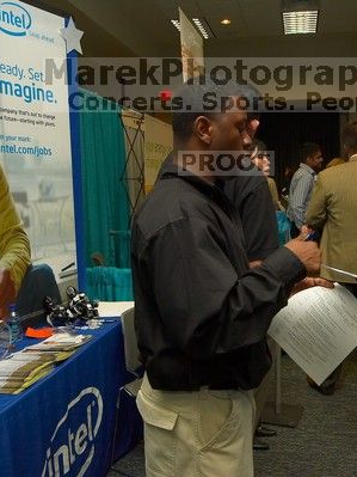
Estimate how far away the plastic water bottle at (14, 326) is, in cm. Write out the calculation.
Edge pixels: (11, 305), (18, 342)
Physical size ≈ 15.2 cm
Size in pixels = √((18 - 11)² + (342 - 305)²) = 38 px
Focal length ≈ 510 px
Depth = focal length × physical size / size in pixels = 510 × 15.2 / 38 = 204.0 cm
